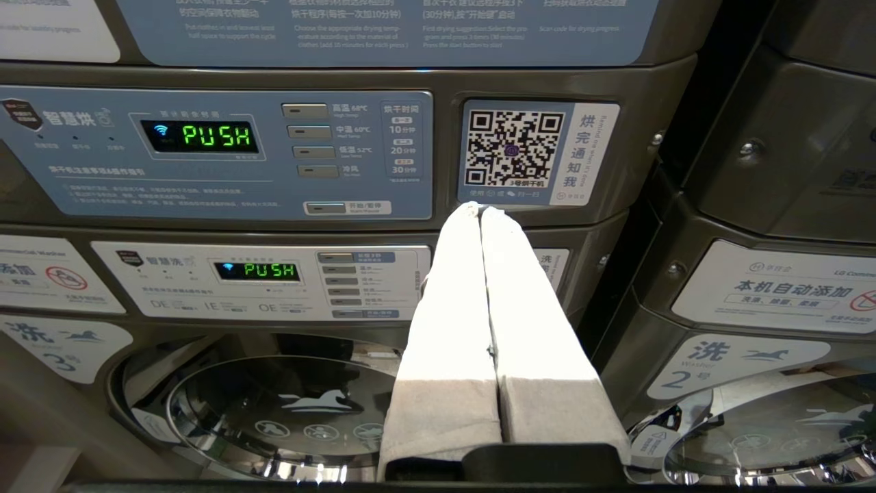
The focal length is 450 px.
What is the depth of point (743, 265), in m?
0.385
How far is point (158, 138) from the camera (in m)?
0.290
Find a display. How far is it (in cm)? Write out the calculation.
Position in the image: (198, 136)
Opposite edges: (146, 136), (254, 137)
Size in pixels = √((254 - 146)² + (137 - 136)²) = 108 px
Actual size ≈ 7.1 cm
Distance = focal length × actual size / size in pixels = 450 × 7.1 / 108 = 29.6 cm
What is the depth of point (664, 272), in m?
0.434
